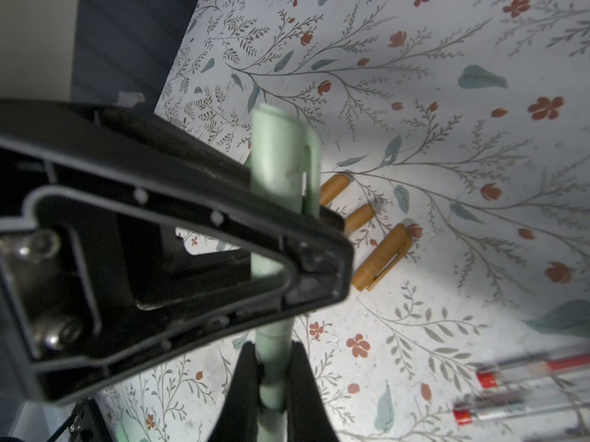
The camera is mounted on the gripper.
Where along the depth axis is the spot at <462, 16>, counting from the camera in millimeters? Roughly is fine. Just the number.
Answer: 209
what's the real distance the spot at <547, 417> to the spot at <389, 90>
I need it in millimeters. Roughly is fine. Just the number.
Answer: 229
What is the Euclidean distance between the spot at <510, 16> and the spot at <413, 31> in millimeters? Roughly is fine. Just the number.
Answer: 65
What's the z-distance of the spot at <389, 90> from the camera in millimeters? Roughly is fine. Just the number.
Answer: 226
Tell me how far into the scene the spot at <547, 417> sits, measured from the camera. I need it in millimeters. Roughly is fine. Just the number.
Answer: 147
